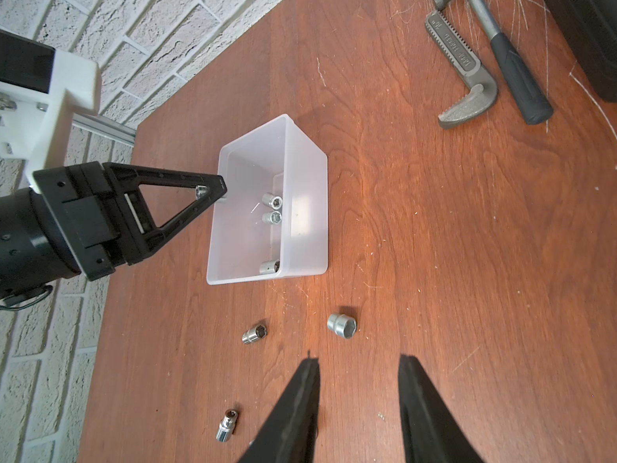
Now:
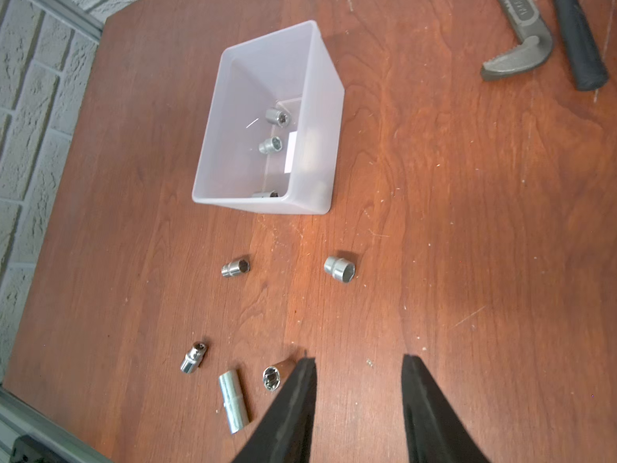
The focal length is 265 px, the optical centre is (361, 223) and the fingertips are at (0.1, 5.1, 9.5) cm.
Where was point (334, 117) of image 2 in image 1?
[320, 183]
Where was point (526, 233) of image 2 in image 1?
[505, 268]
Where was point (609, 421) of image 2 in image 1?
out of view
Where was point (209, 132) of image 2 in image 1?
[216, 220]
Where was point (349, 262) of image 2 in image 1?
[349, 317]
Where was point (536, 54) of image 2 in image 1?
[483, 100]
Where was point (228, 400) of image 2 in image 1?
out of view
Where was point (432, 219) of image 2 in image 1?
[418, 265]
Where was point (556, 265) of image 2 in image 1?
[540, 297]
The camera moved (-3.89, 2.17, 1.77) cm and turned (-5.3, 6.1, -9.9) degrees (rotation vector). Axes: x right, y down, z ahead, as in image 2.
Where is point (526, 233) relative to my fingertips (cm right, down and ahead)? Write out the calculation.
In image 1: (505, 268)
Lens distortion: small
Without the rotation = (505, 268) rotated by (5.3, -6.1, 9.9) degrees = (462, 262)
Parallax in x = 462 − 526 = -64 px
Pixels from centre = 462 − 361 = 101 px
Depth = (focal length × move right − pixels from centre × move ahead) / parallax = (265 × (-3.89) − 101 × 1.77) / (-64) = (-1030.85 − 178.77) / (-64) = -1209.62 / (-64) = 18.9 cm
Right of the camera = (x − centre x) × depth / focal length = (526 − 361) × 18.9 / 265 = 11.8 cm
Down from the camera = (y − centre y) × depth / focal length = (233 − 223) × 18.9 / 265 = 0.7 cm
From the fingertips = (right, down, depth) − fingertips = (11.8, 0.7, 18.9) − (0.1, 5.1, 9.5) = (11.7, -4.4, 9.4) cm
Between the fingers? no
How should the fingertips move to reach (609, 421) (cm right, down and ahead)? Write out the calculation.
In image 1: out of view, so can't triangulate
Estimated depth ≈ 15.8 cm
Right of the camera ≈ 14.9 cm
Down from the camera ≈ 11.0 cm
From the fingertips = (right, down, depth) − fingertips = (14.9, 11.0, 15.8) − (0.1, 5.1, 9.5) = (14.8, 5.9, 6.3) cm
Between the fingers? no
